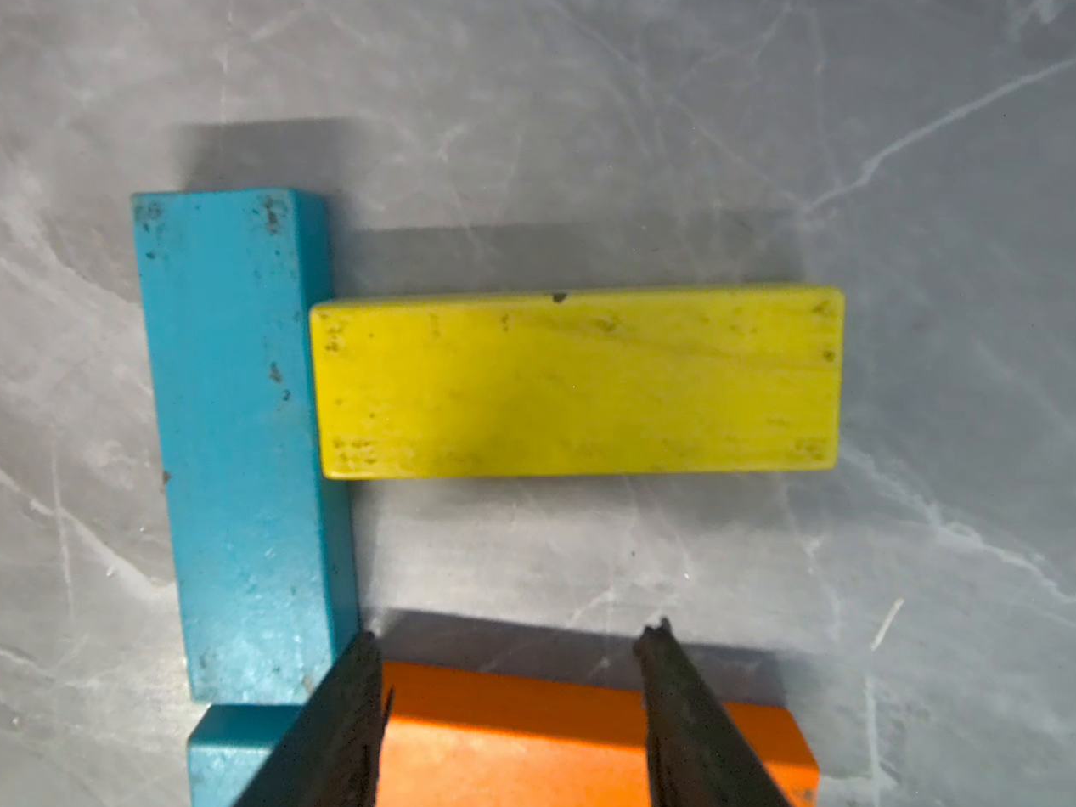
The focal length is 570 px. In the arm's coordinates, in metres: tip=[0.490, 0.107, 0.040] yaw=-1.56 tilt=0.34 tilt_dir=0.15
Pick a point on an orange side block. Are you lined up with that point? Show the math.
Orange side block: at (511, 762)
Spot straight below the gripper: (523, 582)
Offset right in the picture ≈ -0.001 m
Offset up in the picture ≈ -0.027 m
Picture right, in the arm's axes = (cos(yaw), sin(yaw)) = (cos(-1.56), sin(-1.56)) = (0.011, -1.000)
Picture up, in the arm's axes = (-sin(yaw), cos(yaw)) = (1.000, 0.011)
Move = offset right × picture right + offset up × picture up = -0.001 × (0.011, -1.000) + (-0.027) × (1.000, 0.011) = (-0.027, 0.001) m
New position = tip + move = (0.490, 0.107) + (-0.027, 0.001) = (0.463, 0.108) m
Length of the move = √((-0.027)² + 0.001²) = 0.027 m
Lined up (within 0.02 m)? 0.027 ≥ 0.02, so no
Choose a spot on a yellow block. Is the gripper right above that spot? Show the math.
Yellow block: at (591, 380)
Spot straight below the gripper: (523, 582)
Offset right in the picture ≈ 0.012 m
Offset up in the picture ≈ 0.044 m
Picture right, in the arm's axes = (cos(yaw), sin(yaw)) = (cos(-1.56), sin(-1.56)) = (0.011, -1.000)
Picture up, in the arm's axes = (-sin(yaw), cos(yaw)) = (1.000, 0.011)
Move = offset right × picture right + offset up × picture up = 0.012 × (0.011, -1.000) + 0.044 × (1.000, 0.011) = (0.044, -0.012) m
New position = tip + move = (0.490, 0.107) + (0.044, -0.012) = (0.534, 0.095) m
Length of the move = √(0.044² + (-0.012)²) = 0.046 m
Lined up (within 0.02 m)? 0.046 ≥ 0.02, so no
